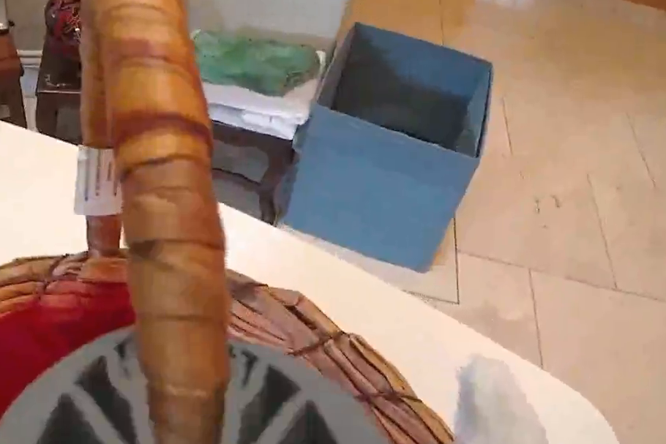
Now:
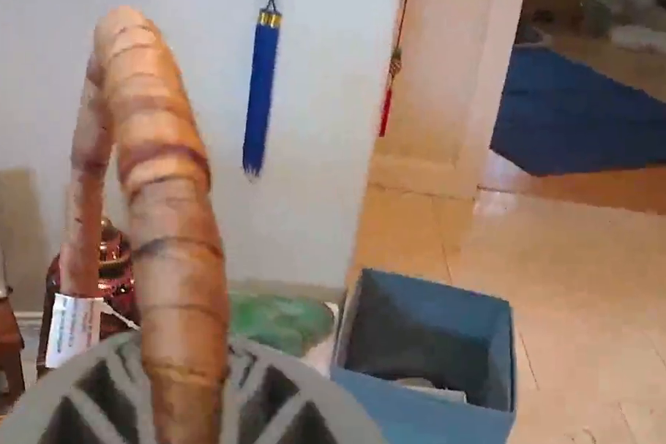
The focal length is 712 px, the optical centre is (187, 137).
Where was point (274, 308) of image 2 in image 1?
[264, 50]
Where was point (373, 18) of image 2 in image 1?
out of view
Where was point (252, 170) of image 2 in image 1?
out of view
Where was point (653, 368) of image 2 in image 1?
[628, 150]
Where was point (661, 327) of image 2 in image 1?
[644, 114]
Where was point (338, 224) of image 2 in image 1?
out of view
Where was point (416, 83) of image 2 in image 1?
out of view
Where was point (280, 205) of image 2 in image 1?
out of view
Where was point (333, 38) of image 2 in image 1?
out of view
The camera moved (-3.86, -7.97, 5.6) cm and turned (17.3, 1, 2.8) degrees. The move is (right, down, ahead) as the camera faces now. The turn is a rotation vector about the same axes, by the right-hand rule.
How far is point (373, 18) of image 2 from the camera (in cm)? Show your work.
Same point in image 1: out of view, so can't triangulate
Depth ≈ 133.1 cm
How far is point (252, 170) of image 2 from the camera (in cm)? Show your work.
Same point in image 1: out of view, so can't triangulate
Depth ≈ 147.6 cm
